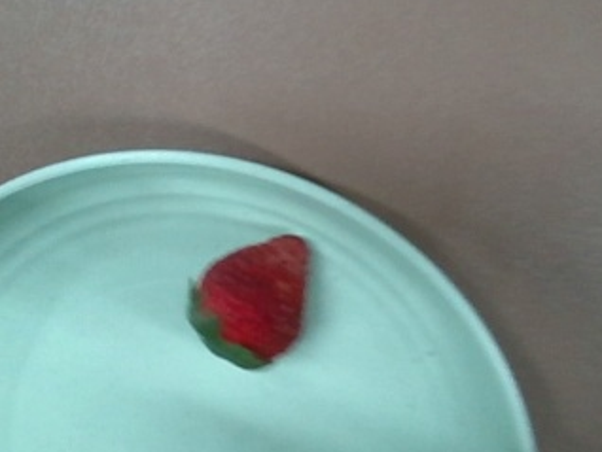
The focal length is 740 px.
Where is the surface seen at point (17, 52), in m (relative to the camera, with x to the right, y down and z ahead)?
(-0.081, -0.050, 0.209)

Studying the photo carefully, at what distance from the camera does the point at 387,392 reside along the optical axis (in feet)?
0.702

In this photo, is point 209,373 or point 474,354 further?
point 209,373

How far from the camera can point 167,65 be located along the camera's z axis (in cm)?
20.7

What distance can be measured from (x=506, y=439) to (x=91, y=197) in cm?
13.1

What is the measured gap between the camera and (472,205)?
208mm

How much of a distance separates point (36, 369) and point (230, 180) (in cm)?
8.9

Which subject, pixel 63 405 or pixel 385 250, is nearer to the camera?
pixel 385 250

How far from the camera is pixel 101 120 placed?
0.211m

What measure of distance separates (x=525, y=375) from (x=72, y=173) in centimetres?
14.1

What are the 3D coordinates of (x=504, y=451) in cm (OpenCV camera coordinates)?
(5.5, 6.1, 19.9)

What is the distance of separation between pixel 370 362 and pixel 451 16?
98mm

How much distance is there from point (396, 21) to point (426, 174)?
4.2 centimetres

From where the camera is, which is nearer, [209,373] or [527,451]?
[527,451]

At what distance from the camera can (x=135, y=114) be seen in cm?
21.0

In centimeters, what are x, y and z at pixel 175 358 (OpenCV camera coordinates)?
(-3.8, 4.0, 21.8)

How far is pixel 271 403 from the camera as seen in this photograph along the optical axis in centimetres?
21.9

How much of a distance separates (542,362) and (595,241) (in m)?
0.038

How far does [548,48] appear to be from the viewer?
0.199m

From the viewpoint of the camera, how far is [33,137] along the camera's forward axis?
21.3 cm

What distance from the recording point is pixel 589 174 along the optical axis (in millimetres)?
205
